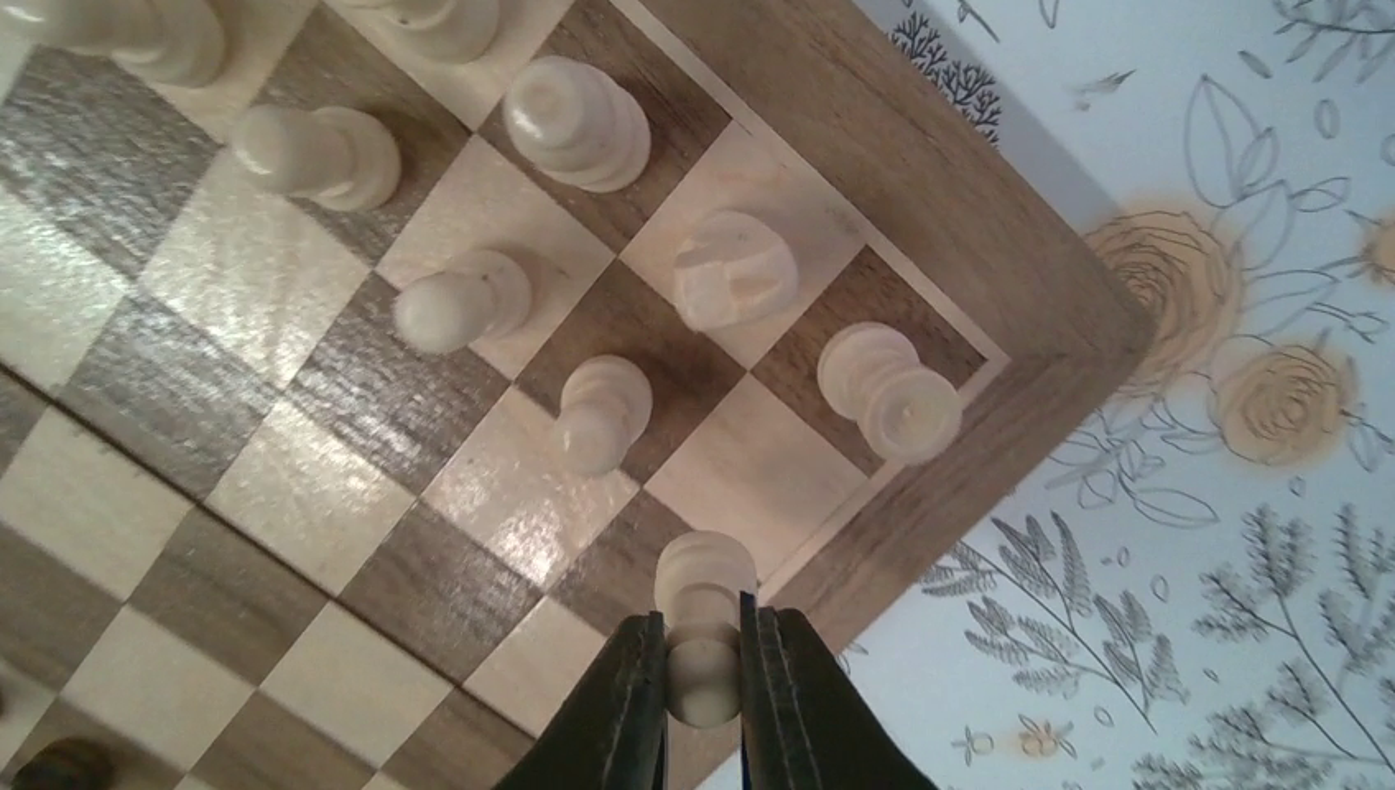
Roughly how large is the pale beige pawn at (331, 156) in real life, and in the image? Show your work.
True size: about 2.7 cm
Opposite edges: (232, 131), (401, 174)
Size in pixels = sqrt((401 - 232)^2 + (174 - 131)^2) = 174 px
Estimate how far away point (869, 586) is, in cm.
13.9
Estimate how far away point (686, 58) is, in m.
0.113
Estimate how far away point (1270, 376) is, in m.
0.152
